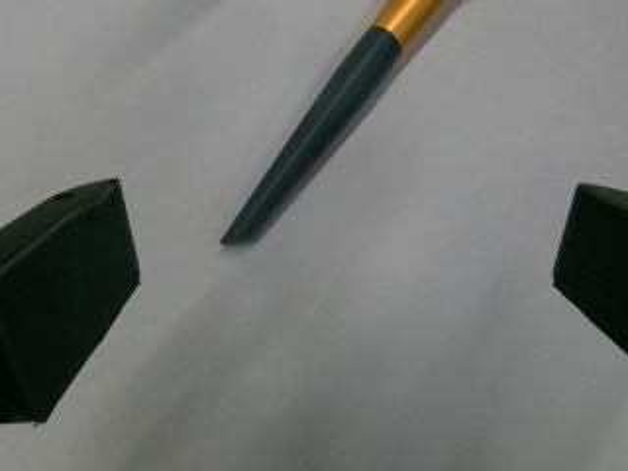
Question: I want to know how far the surface at (330, 48) is from the camera.
A: 17 centimeters
B: 25 centimeters
Answer: A

Question: Report the depth value at the surface at (452, 442).
A: 35 centimeters
B: 23 centimeters
C: 53 centimeters
D: 15 centimeters
Answer: D

Question: Does the surface at (69, 89) fall at a range of less than 8 centimeters from the camera?
A: No
B: Yes
Answer: A

Question: Depth to the surface at (409, 30), please.
A: 33 centimeters
B: 16 centimeters
Answer: B

Question: What's the depth of the surface at (159, 332) in this frame?
A: 58 centimeters
B: 23 centimeters
C: 15 centimeters
D: 37 centimeters
Answer: C

Question: quick q: the surface at (418, 193) under 8 centimeters from the cam?
A: No
B: Yes
Answer: A

Question: How much is the distance from the surface at (452, 442) to the surface at (267, 291)?
A: 4 centimeters
B: 8 centimeters
C: 16 centimeters
D: 2 centimeters
Answer: B

